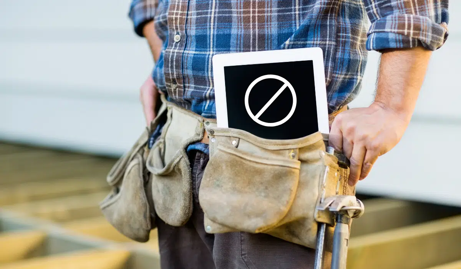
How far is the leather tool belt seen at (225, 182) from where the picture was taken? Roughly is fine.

47 inches.

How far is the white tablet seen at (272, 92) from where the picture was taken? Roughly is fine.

49 inches.

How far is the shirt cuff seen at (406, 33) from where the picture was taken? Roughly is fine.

47 inches.

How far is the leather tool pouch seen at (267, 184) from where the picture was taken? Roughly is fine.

46 inches.

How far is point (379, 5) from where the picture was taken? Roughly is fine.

48 inches.

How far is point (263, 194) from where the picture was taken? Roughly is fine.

46 inches.

